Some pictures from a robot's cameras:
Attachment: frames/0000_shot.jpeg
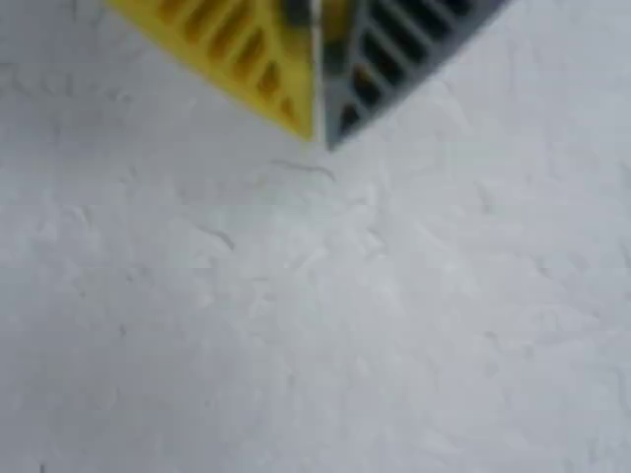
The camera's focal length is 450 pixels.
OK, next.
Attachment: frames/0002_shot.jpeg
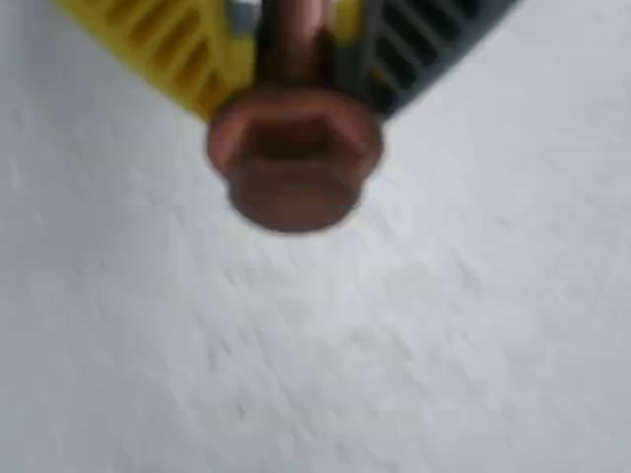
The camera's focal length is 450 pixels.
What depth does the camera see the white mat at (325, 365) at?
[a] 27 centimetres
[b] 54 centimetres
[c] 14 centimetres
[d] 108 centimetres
a
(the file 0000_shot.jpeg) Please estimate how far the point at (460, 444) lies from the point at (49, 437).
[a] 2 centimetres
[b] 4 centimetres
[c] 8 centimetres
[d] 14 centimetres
d
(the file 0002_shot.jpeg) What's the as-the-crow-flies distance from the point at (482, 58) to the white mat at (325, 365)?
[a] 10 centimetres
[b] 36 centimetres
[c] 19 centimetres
c
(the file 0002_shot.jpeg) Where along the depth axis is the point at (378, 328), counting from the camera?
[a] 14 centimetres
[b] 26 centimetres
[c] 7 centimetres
b
